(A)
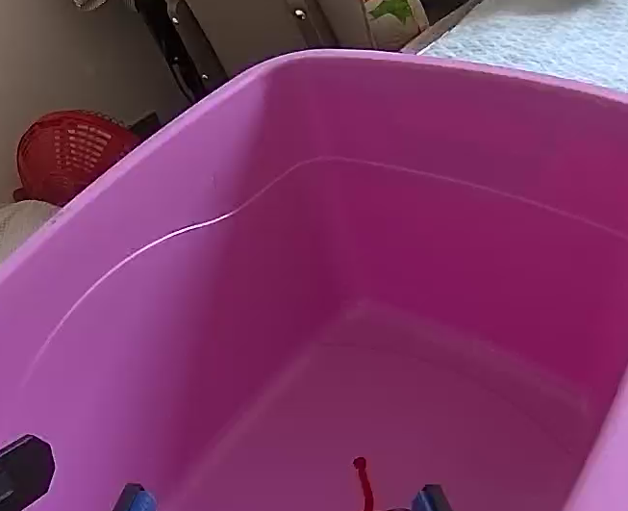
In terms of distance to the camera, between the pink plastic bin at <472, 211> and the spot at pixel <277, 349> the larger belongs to the spot at pixel <277, 349>.
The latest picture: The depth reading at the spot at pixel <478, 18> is 76 centimetres.
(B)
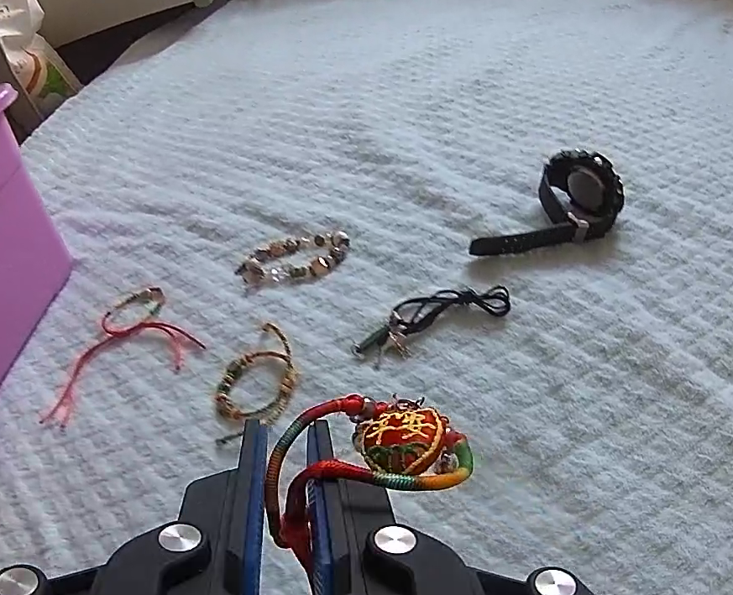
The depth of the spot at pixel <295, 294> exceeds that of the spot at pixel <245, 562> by 29 centimetres.
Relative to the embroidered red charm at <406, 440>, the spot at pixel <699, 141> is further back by 32 centimetres.
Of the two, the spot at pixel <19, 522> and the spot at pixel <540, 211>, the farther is the spot at pixel <540, 211>.
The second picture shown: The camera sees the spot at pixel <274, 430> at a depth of 29 centimetres.
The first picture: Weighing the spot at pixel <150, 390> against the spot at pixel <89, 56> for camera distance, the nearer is the spot at pixel <150, 390>.
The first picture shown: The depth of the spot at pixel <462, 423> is 33 centimetres.
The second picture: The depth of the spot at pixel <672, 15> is 71 centimetres.
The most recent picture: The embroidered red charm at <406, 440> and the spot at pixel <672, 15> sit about 98 centimetres from each other.
